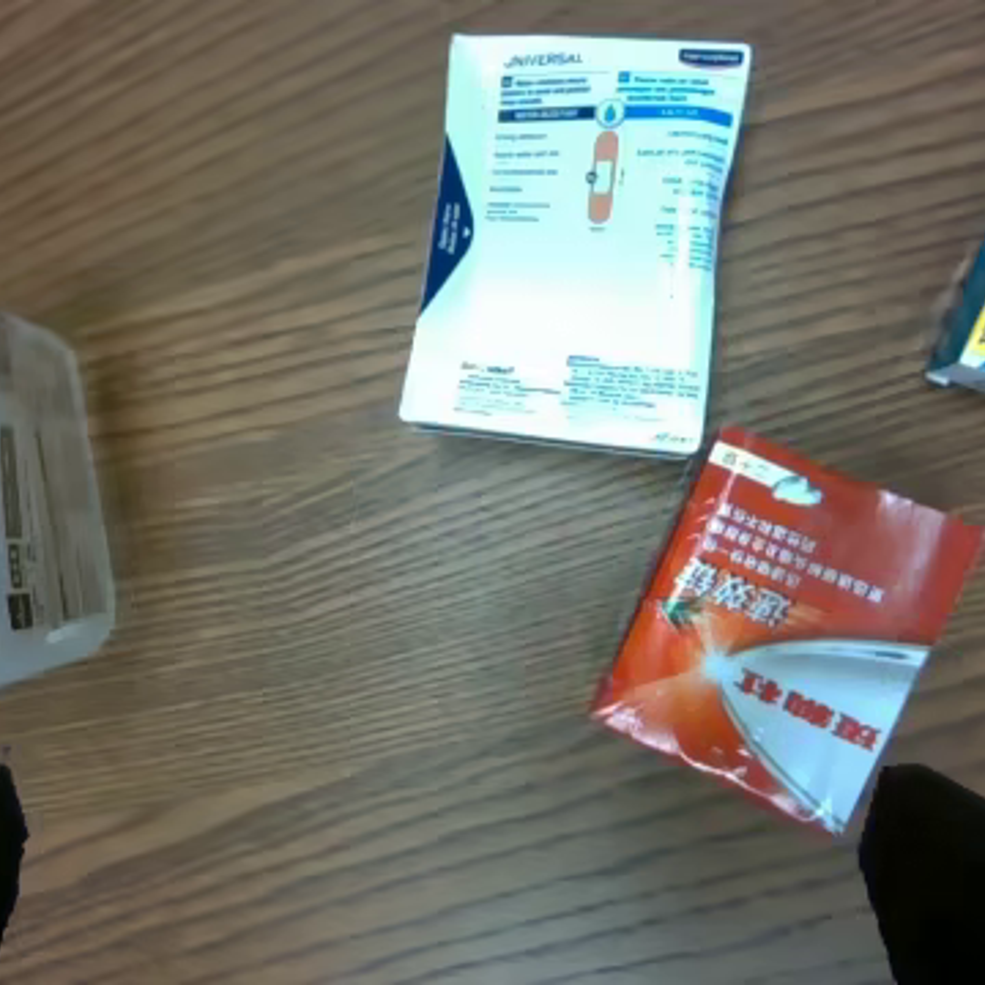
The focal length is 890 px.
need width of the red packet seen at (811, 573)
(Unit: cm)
6.8 cm
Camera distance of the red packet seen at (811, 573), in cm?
22.8 cm
